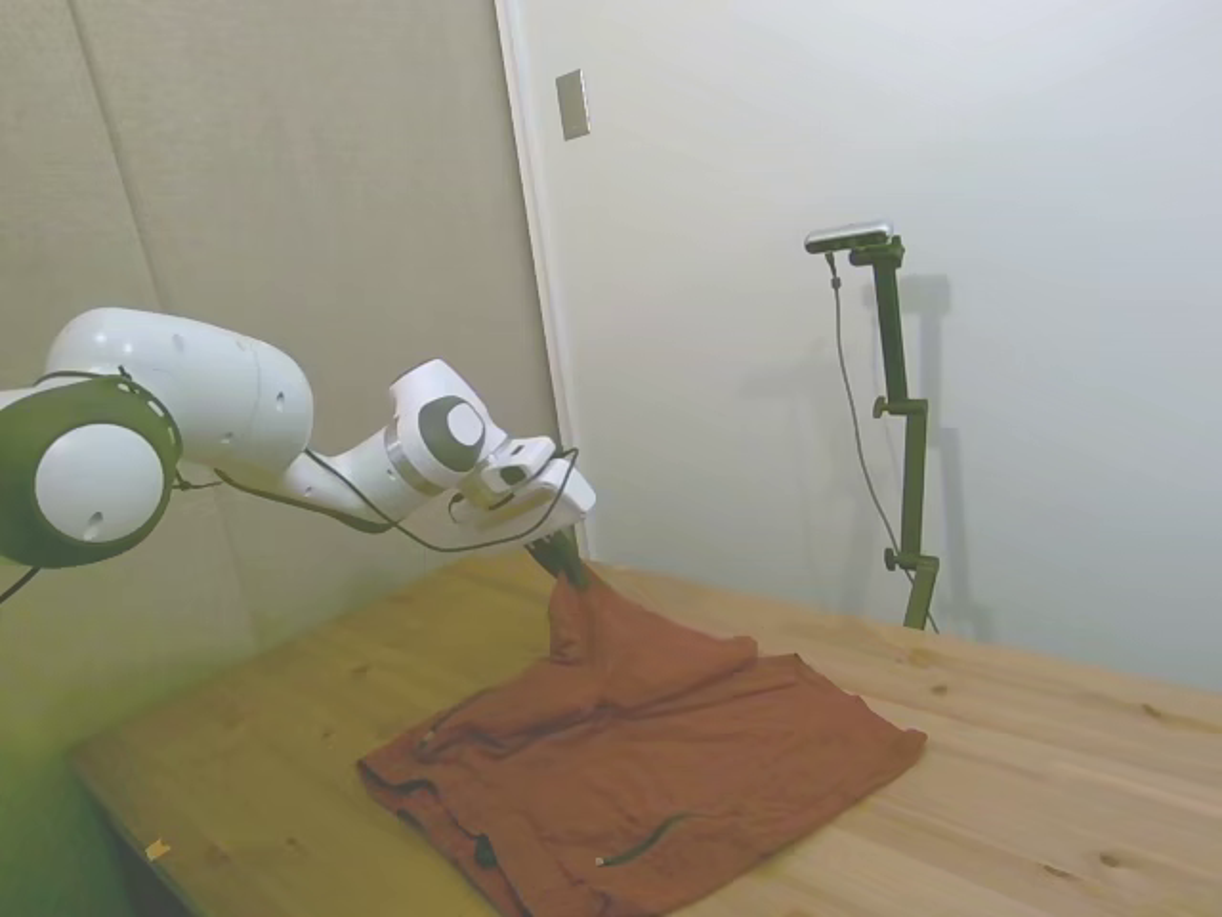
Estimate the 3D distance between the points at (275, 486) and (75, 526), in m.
0.28
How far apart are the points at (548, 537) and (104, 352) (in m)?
0.54
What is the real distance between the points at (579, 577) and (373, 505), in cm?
28.9
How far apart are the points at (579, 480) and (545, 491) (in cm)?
4.4
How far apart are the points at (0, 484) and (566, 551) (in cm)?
63.4
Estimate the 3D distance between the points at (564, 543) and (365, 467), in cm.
27.5
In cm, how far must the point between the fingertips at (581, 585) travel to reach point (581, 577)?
1.4
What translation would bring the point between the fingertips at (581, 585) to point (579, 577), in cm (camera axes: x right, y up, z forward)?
-0.2, 1.2, -1.1
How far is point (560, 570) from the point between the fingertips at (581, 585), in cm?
3.9
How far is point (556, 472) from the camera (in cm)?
88.8
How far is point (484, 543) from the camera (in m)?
0.99
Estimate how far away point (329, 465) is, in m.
0.80
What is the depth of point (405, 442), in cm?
79.3
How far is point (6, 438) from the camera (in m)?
0.41
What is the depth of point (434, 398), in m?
0.84
